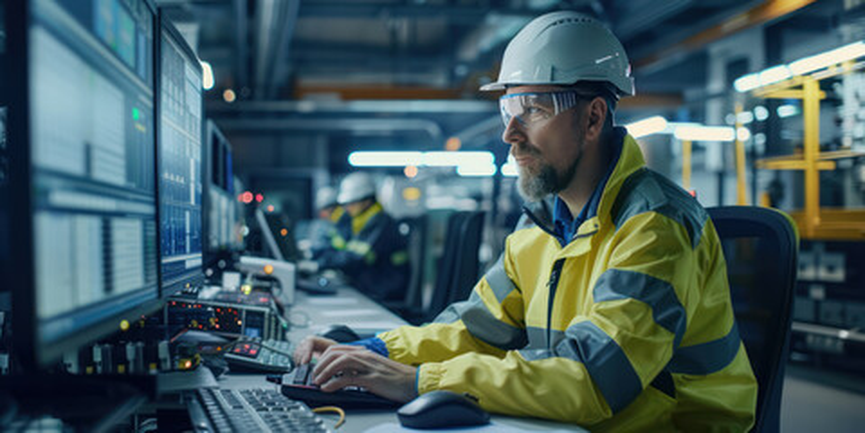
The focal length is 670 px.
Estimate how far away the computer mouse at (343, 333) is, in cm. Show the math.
Edge pixels: (327, 328), (360, 339)
Physical size ≈ 8.9 cm
Apparent size = sqrt((360 - 327)^2 + (339 - 328)^2) = 35 px
Distance from the camera = focal length * physical size / apparent size = 670 * 8.9 / 35 = 170.4 cm
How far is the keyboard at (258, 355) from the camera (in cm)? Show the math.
Edge pixels: (223, 355), (291, 358)
Physical size ≈ 15.7 cm
Apparent size = sqrt((291 - 223)^2 + (358 - 355)^2) = 68 px
Distance from the camera = focal length * physical size / apparent size = 670 * 15.7 / 68 = 154.7 cm
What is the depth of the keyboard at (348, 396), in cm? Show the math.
Edge pixels: (278, 379), (399, 405)
Physical size ≈ 22.5 cm
Apparent size = sqrt((399 - 278)^2 + (405 - 379)^2) = 124 px
Distance from the camera = focal length * physical size / apparent size = 670 * 22.5 / 124 = 121.6 cm
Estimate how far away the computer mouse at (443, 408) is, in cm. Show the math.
Edge pixels: (398, 419), (488, 414)
Physical size ≈ 14.1 cm
Apparent size = sqrt((488 - 398)^2 + (419 - 414)^2) = 90 px
Distance from the camera = focal length * physical size / apparent size = 670 * 14.1 / 90 = 105.0 cm
